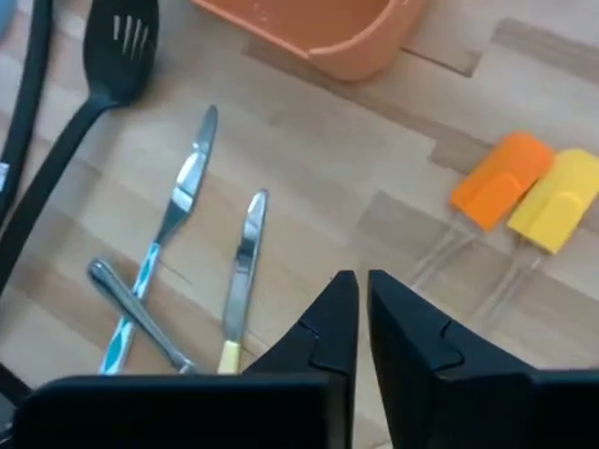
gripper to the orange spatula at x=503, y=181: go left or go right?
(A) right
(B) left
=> (A) right
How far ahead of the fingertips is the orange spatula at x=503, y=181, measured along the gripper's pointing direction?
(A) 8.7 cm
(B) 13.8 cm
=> (B) 13.8 cm
